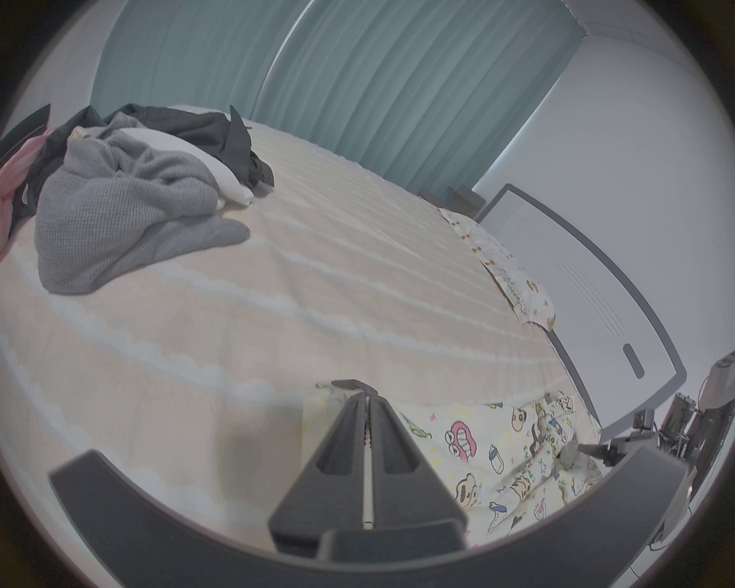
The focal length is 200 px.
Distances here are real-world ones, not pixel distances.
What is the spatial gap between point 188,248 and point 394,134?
4.589 ft

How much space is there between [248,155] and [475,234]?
36.26 inches

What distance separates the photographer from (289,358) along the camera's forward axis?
14.5cm

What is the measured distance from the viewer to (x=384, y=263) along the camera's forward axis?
0.32m

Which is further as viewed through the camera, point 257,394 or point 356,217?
point 356,217

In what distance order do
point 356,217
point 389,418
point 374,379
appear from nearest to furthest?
point 389,418
point 374,379
point 356,217

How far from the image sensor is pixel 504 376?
28.3 centimetres

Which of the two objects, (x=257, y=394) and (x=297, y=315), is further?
(x=297, y=315)

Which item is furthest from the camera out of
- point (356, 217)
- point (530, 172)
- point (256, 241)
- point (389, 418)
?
point (530, 172)

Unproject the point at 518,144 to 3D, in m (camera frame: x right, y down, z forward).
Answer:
(1.160, -1.140, 1.036)

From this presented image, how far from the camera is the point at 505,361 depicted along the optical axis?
1.048 ft

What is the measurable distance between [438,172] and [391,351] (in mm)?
1600

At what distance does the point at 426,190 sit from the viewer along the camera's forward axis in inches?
57.25

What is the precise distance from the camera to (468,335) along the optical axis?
0.31m

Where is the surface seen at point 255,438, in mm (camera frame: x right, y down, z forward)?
(-69, 91, 97)

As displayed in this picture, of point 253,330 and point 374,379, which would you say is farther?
point 374,379

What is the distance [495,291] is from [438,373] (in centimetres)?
52.0

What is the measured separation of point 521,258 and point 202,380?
1.30 meters

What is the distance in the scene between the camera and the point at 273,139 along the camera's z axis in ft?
1.93

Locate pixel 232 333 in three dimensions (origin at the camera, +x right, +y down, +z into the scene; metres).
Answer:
(-0.102, 0.030, 0.133)

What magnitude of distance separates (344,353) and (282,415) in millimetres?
74

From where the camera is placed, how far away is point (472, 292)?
461 millimetres

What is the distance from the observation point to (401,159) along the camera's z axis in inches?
47.44
